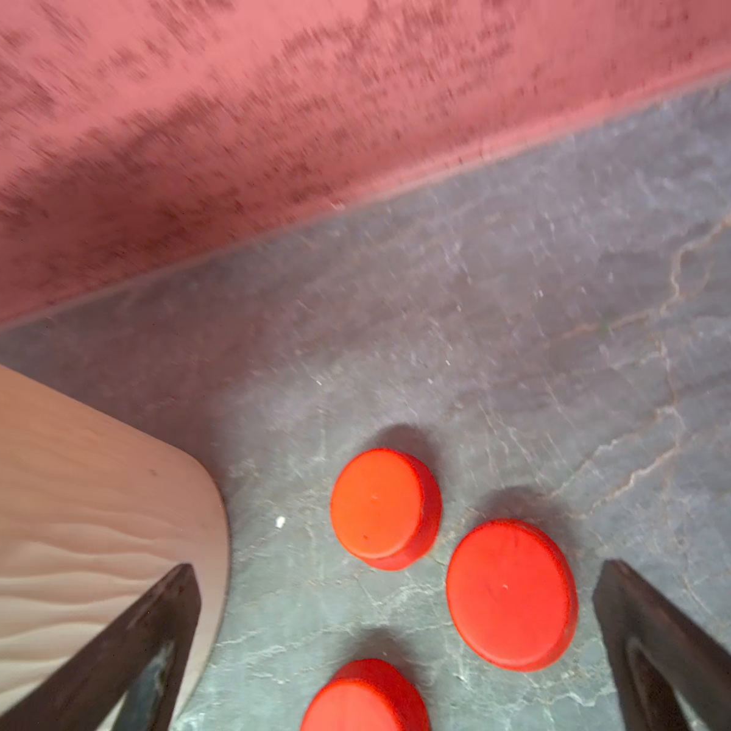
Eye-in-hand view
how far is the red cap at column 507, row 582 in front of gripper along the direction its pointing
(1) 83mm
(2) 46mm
(1) 83mm
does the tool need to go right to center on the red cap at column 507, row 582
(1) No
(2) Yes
(2) Yes
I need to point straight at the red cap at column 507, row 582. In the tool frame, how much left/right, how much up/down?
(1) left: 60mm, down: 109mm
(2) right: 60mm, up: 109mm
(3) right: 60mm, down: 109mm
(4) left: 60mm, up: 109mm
(3) right: 60mm, down: 109mm
